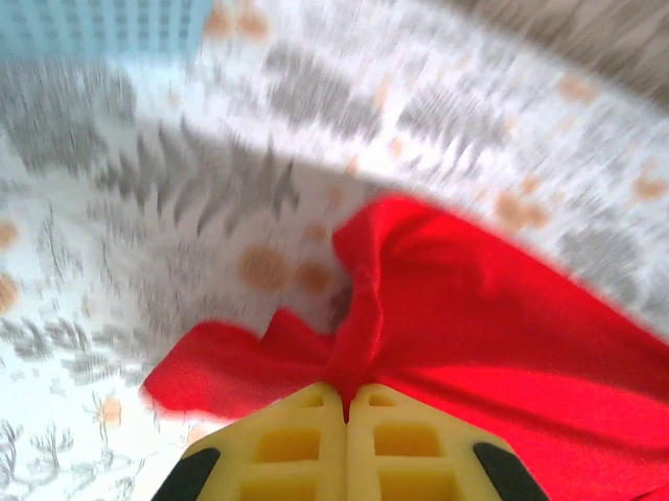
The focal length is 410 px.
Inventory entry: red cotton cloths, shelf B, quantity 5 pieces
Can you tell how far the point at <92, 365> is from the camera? Approximately 26.1 cm
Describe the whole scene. A crumpled red cloth lies on a white surface patterned with grey leaves and orange spots. Yellow gripper fingers reach in from the bottom edge and meet at the cloth. Part of a light blue object with a grid of small marks or holes is in the top left corner.
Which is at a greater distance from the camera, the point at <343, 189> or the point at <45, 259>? The point at <343, 189>
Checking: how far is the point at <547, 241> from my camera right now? Approximately 46.9 cm
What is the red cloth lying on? The red cloth is lying on a white surface with a grey and orange leafy print.
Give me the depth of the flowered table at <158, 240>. Approximately 29.9 cm
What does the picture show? It shows a yellow gripper at a bunched red cloth on a leaf-patterned surface, with part of a light blue object in the corner.
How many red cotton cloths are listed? The entry lists 5 pieces.
